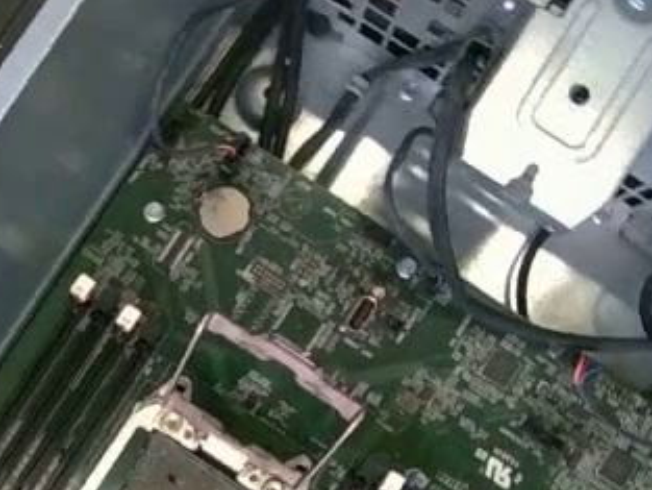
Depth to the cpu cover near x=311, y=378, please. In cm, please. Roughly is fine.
around 32 cm

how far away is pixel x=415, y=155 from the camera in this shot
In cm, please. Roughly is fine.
around 35 cm

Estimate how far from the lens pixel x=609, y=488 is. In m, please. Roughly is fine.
around 0.32 m

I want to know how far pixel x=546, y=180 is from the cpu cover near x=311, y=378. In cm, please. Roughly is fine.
around 12 cm

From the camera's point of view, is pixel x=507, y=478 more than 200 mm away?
yes

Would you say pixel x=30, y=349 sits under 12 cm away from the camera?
no

